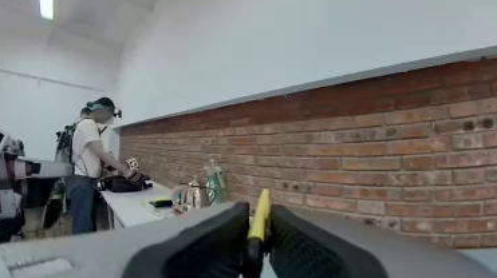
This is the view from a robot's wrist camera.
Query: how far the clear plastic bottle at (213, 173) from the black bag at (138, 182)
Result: 84.5 cm
